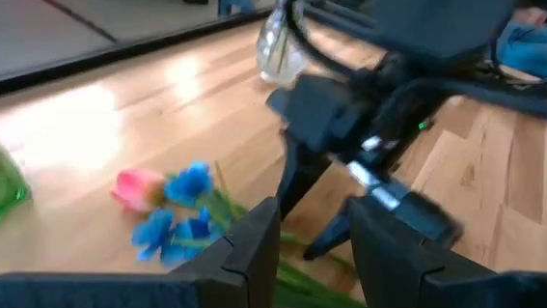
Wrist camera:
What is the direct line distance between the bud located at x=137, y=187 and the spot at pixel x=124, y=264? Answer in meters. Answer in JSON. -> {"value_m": 0.057}
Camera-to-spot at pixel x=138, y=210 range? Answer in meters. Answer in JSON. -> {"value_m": 0.266}
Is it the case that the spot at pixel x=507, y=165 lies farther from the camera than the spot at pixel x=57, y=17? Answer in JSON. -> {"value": false}
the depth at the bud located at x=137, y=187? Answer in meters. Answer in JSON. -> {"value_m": 0.252}
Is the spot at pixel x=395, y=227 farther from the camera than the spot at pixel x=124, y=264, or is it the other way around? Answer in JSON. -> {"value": "spot at pixel x=124, y=264"}
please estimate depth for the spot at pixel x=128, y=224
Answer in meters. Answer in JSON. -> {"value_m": 0.256}
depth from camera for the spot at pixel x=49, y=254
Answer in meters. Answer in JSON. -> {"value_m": 0.230}
